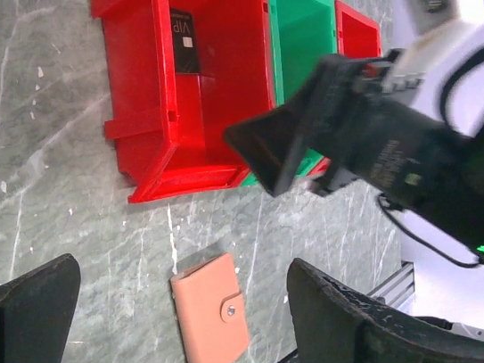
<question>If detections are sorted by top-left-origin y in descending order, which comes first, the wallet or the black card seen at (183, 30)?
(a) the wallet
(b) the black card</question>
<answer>(a)</answer>
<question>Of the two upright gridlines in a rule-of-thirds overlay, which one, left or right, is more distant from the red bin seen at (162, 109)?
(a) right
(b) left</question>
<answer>(a)</answer>
